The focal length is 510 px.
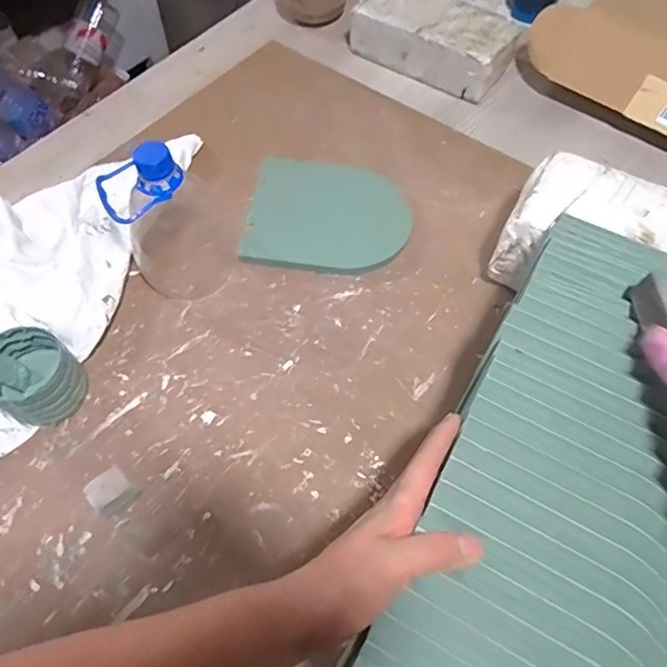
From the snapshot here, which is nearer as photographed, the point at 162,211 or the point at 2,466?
the point at 2,466

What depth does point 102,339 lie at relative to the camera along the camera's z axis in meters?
0.478

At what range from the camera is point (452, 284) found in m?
0.523

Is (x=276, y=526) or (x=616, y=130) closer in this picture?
(x=276, y=526)

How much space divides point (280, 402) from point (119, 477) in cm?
14.2

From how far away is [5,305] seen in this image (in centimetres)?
46.9

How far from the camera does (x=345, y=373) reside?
47.0cm

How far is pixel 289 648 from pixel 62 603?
212 millimetres

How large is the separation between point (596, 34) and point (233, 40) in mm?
477

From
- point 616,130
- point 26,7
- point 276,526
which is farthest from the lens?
point 26,7

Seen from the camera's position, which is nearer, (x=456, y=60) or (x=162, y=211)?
(x=162, y=211)

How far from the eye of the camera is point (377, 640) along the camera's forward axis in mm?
260

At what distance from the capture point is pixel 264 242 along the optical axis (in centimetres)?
53.2

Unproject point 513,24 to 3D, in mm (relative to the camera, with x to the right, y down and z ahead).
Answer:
(231, -396, 654)

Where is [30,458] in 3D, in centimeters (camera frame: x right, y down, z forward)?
(-25.3, 10.4, 42.5)

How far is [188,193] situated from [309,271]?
0.171 m

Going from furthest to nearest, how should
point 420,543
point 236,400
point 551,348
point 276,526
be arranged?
point 236,400 > point 276,526 > point 551,348 > point 420,543

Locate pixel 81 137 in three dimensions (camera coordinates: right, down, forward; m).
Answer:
(-0.312, -0.243, 0.630)

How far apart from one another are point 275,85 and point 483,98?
0.906 ft

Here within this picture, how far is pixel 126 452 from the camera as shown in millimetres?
429

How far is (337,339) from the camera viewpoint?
48.8cm

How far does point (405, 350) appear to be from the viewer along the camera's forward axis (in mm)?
483

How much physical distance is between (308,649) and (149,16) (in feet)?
5.860
